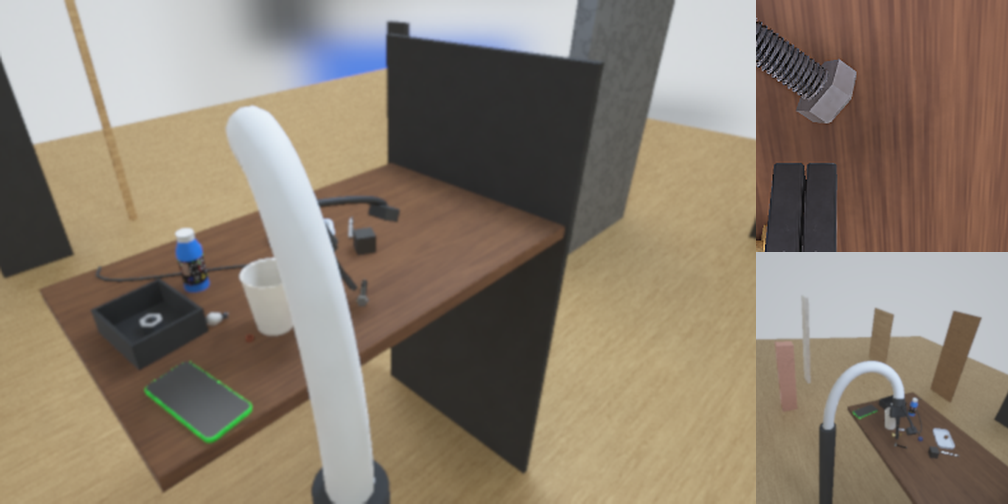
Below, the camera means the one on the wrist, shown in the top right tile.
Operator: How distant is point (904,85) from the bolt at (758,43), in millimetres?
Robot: approx. 55 millimetres
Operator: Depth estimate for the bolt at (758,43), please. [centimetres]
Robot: approx. 12.8 centimetres
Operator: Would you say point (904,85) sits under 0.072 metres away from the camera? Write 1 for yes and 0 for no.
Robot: 0
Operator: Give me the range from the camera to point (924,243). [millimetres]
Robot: approx. 198 millimetres
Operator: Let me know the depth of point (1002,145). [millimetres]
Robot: approx. 183 millimetres
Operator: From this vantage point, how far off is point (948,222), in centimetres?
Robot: approx. 19.5 centimetres
